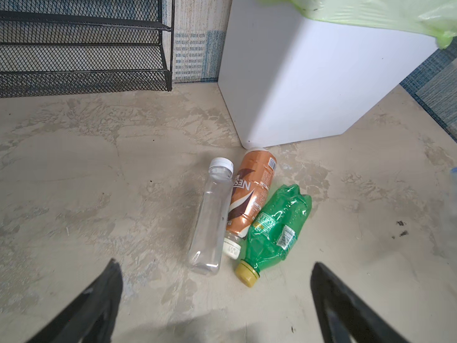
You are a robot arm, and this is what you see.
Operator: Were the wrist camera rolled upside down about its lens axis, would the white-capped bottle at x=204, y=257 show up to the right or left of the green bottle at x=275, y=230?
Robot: Right
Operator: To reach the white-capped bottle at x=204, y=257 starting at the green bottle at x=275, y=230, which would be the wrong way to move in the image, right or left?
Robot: Right
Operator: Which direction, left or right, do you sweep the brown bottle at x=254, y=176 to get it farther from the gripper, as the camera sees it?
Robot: Right
